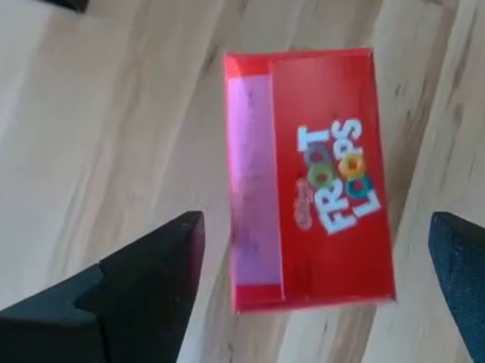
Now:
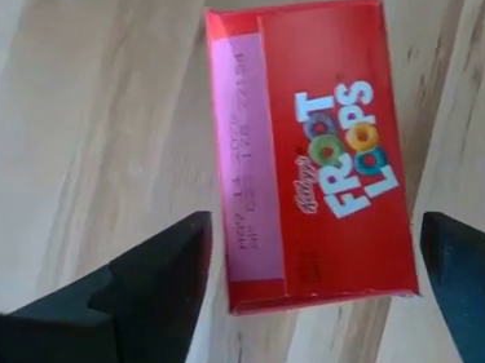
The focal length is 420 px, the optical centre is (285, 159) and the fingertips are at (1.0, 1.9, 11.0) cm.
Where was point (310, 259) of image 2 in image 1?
[304, 268]
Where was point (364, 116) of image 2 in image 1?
[354, 148]
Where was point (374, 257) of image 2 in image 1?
[359, 269]
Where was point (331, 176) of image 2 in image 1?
[325, 197]
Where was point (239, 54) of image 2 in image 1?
[251, 92]
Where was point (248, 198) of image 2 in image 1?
[254, 213]
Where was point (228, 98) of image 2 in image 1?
[240, 129]
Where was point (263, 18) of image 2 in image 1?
[273, 63]
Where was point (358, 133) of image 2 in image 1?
[349, 162]
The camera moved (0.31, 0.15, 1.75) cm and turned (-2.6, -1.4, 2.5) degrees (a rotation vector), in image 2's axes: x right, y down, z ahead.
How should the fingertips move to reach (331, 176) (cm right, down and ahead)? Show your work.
Same point in image 1: (325, 197)
Lens distortion: small
With the camera's turn undone = (325, 197) rotated by (2.6, 1.4, -2.5) degrees = (336, 176)
Disparity in x = 336 - 331 = 5 px, too small to triangulate
Estimated depth ≈ 9.3 cm
Right of the camera = (x - centre x) × depth / focal length = (331 - 285) × 9.3 / 420 = 1.0 cm
Down from the camera = (y - centre y) × depth / focal length = (176 - 159) × 9.3 / 420 = 0.4 cm
Offset = (right, down, depth) - fingertips = (1.0, 0.4, 9.3) - (1.0, 1.9, 11.0) = (0.0, -1.5, -1.7) cm
Between the fingers? no
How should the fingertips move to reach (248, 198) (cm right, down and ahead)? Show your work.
Same point in image 1: (254, 213)
Lens distortion: small, but the parallax is too slight for a reliable depth
Estimated depth ≈ 9.3 cm
Right of the camera = (x - centre x) × depth / focal length = (248 - 285) × 9.3 / 420 = -0.8 cm
Down from the camera = (y - centre y) × depth / focal length = (198 - 159) × 9.3 / 420 = 0.9 cm
Offset = (right, down, depth) - fingertips = (-0.8, 0.9, 9.3) - (1.0, 1.9, 11.0) = (-1.8, -1.0, -1.7) cm
Between the fingers? maybe
